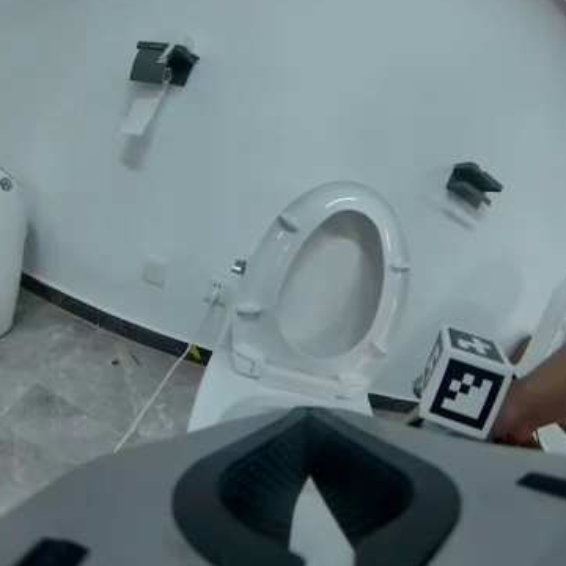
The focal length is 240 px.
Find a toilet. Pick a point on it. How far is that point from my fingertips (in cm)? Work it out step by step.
Where the fingertips would meet: pixel (328, 401), depth ≈ 11.0 cm
Toilet: pixel (315, 316), depth ≈ 54.0 cm
Ahead = object depth − fingertip depth = 54.0 − 11.0 = 43.0 cm
Right of the fingertips ≈ -0.1 cm
Down from the fingertips ≈ 0.3 cm
Total distance = √(ahead² + right² + down²) = √(43.0² + (-0.1)² + 0.3²) = 43.0 cm
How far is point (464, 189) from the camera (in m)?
0.72
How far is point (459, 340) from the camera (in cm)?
19.7
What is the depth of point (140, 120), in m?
0.56
